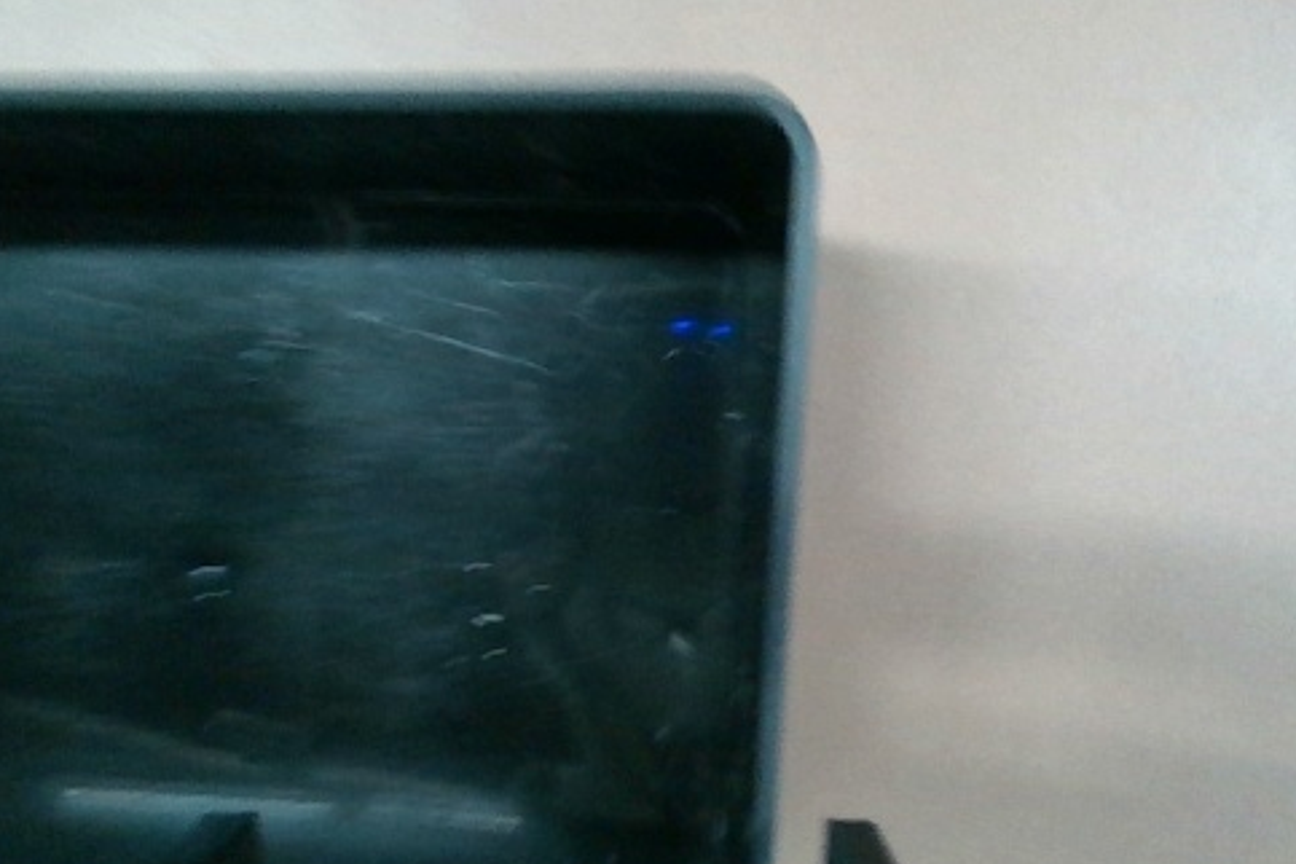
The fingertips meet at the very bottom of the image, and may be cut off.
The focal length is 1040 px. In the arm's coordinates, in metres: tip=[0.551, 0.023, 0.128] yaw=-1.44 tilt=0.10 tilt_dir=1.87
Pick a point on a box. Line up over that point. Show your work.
Box: at (304, 462)
Where the gripper would land: (618, 628)
Offset right in the image ≈ -0.088 m
Offset up in the image ≈ 0.046 m
Image right, in the arm's axes = (cos(yaw), sin(yaw)) = (cos(-1.44), sin(-1.44)) = (0.130, -0.991)
Image up, in the arm's axes = (-sin(yaw), cos(yaw)) = (0.991, 0.130)
Move = offset right × image right + offset up × image up = -0.088 × (0.130, -0.991) + 0.046 × (0.991, 0.130) = (0.034, 0.093) m
New position = tip + move = (0.551, 0.023) + (0.034, 0.093) = (0.585, 0.116) m
Distance to move = √(0.034² + 0.093²) = 0.099 m
Lined up already (within 0.02 m)? 0.099 ≥ 0.02, so no
